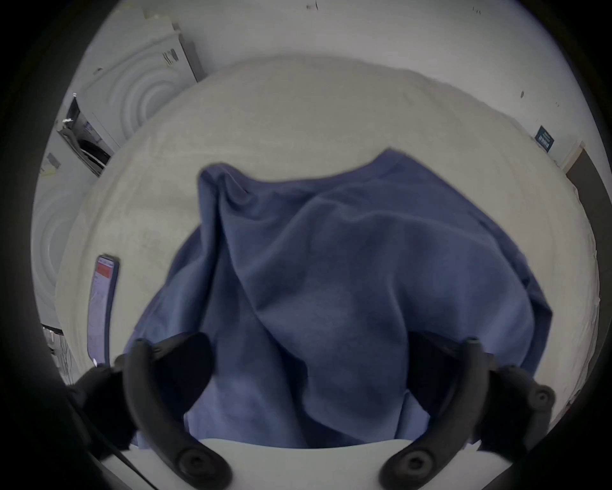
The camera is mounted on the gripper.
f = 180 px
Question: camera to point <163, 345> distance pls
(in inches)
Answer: 2.2 in

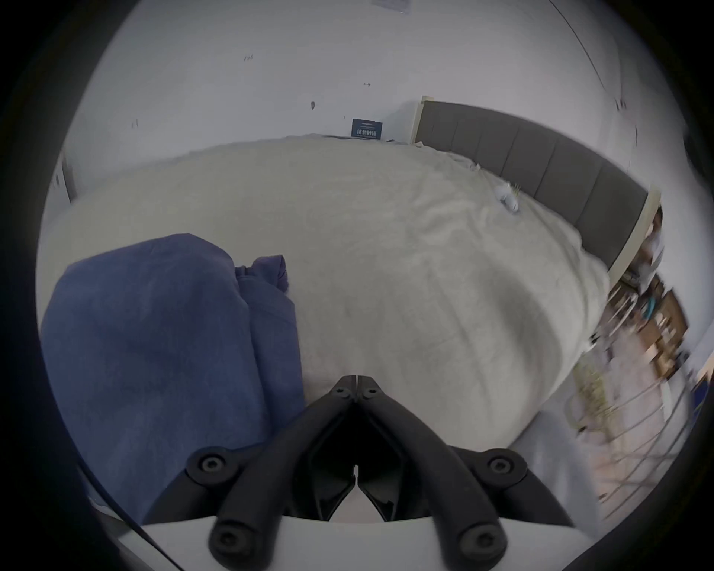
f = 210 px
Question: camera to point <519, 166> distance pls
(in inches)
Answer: 19.2 in

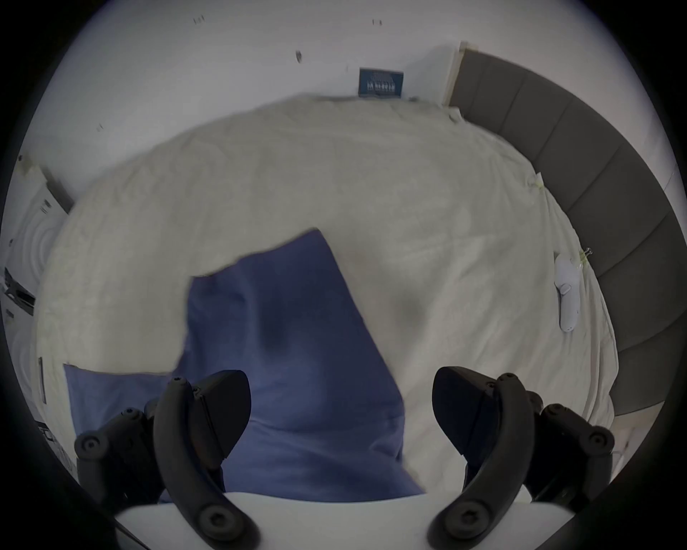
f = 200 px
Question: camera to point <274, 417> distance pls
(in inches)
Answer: 5.6 in

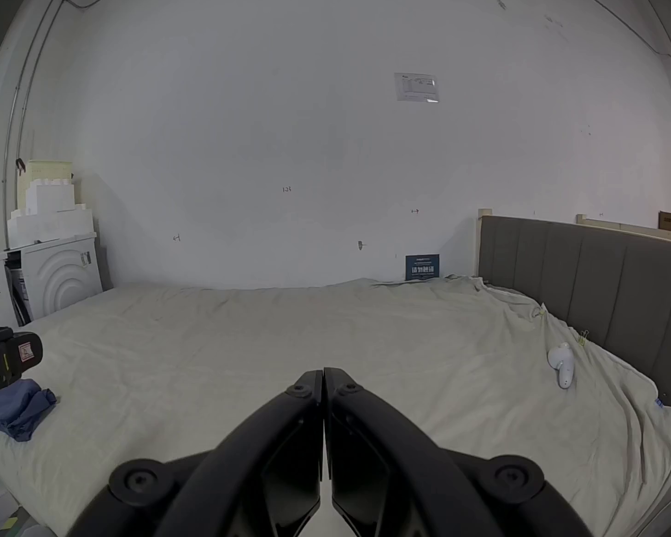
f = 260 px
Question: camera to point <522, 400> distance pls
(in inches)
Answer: 14.6 in

